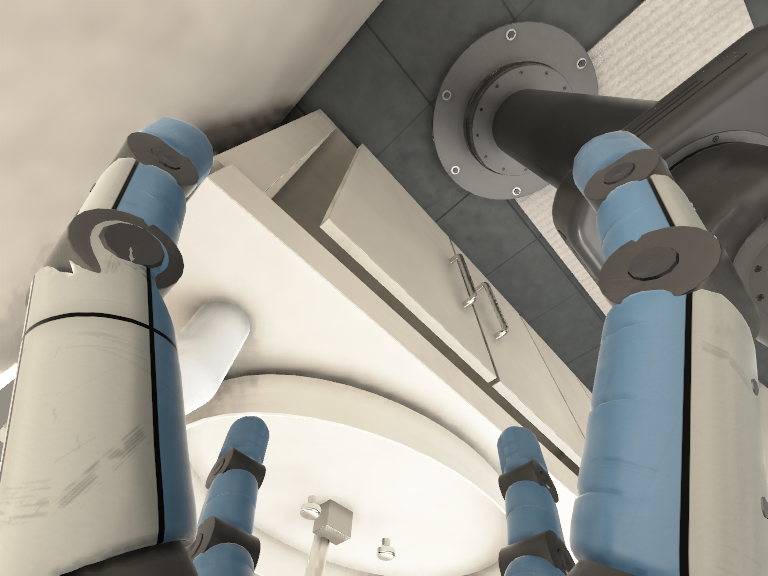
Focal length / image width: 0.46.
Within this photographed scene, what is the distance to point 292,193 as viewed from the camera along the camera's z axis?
120.9 cm

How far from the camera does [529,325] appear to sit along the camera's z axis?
143.5 cm

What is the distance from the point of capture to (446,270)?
2.983 feet

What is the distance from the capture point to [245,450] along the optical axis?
5.88 inches

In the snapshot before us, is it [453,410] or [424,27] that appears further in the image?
[424,27]

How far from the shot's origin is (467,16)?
3.290 ft

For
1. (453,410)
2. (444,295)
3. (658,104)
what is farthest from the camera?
(444,295)

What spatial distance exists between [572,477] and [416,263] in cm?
52.0

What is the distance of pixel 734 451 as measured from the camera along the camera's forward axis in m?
0.040

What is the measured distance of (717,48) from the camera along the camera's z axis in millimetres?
1012

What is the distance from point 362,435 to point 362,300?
0.792 ft

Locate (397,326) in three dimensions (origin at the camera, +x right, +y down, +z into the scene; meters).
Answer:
(0.020, 0.056, 0.529)

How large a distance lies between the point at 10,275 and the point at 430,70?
1.062 meters

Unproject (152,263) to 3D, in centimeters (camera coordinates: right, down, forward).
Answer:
(-3.9, -0.4, 6.2)

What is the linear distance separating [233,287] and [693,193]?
502 millimetres

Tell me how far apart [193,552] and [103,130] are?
1.222 ft

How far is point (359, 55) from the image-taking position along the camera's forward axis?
105.4cm

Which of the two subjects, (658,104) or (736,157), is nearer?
(736,157)

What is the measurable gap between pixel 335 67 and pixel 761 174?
1049 mm

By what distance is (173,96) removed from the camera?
15.62 inches

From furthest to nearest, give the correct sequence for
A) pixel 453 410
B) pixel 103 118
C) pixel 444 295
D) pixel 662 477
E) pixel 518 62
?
pixel 518 62 → pixel 444 295 → pixel 453 410 → pixel 103 118 → pixel 662 477

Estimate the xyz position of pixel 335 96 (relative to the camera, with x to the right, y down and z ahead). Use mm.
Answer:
(-147, -579, 1108)

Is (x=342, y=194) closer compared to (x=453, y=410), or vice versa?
(x=453, y=410)
